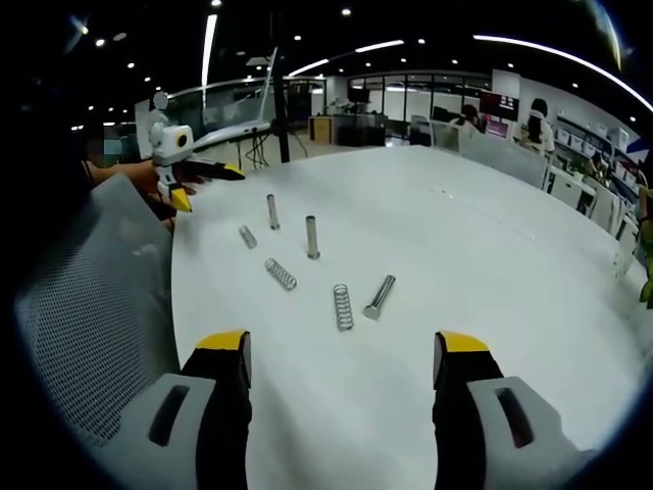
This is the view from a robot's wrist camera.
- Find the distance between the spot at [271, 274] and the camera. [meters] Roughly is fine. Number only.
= 0.3
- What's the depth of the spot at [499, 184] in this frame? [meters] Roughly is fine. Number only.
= 0.6
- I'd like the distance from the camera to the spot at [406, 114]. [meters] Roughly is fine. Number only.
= 4.5
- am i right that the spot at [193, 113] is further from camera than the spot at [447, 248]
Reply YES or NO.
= YES
